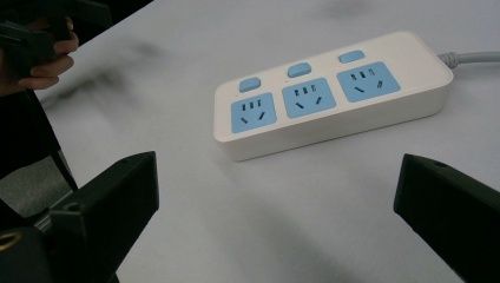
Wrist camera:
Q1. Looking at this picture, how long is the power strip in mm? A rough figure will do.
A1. 164 millimetres or so.

